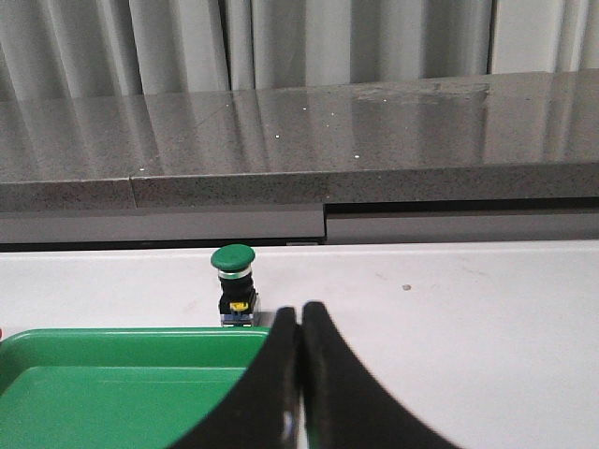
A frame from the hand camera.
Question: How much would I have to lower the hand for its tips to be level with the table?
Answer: About 195 mm.

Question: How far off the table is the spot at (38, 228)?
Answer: About 32 mm.

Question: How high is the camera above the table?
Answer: About 272 mm.

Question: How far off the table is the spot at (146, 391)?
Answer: About 0 mm.

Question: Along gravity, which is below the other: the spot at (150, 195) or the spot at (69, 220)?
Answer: The spot at (69, 220).

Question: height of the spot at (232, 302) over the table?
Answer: About 39 mm.

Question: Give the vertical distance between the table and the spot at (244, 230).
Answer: About 18 mm.

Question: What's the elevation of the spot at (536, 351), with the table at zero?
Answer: About 0 mm.

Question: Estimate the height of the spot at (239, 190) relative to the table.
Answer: About 79 mm.

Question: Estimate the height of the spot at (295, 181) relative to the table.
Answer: About 88 mm.

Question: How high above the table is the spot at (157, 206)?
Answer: About 62 mm.

